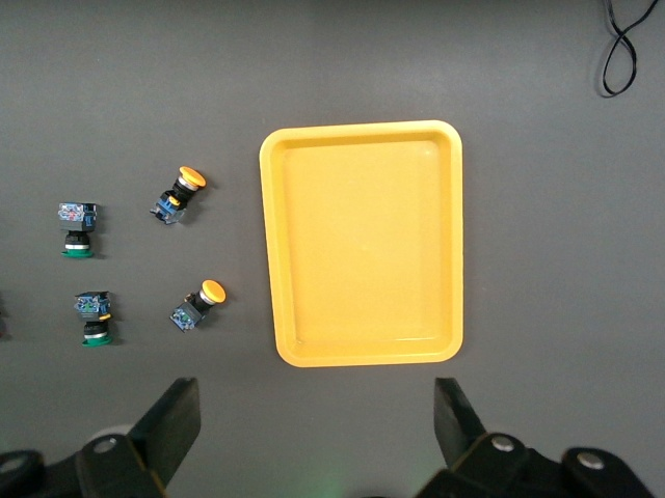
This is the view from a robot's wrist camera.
The depth at the spot at pixel 284,106 is 21.4 inches.
The camera's distance to the spot at pixel 114,276 comes out to 23.5 inches.
The distance between the lens and the spot at pixel 341,429 is 24.7 inches.
The image puts the spot at pixel 257,50 at a depth of 21.0 inches.
For the spot at pixel 35,355 versus the spot at pixel 514,139, the deeper object is the spot at pixel 35,355.
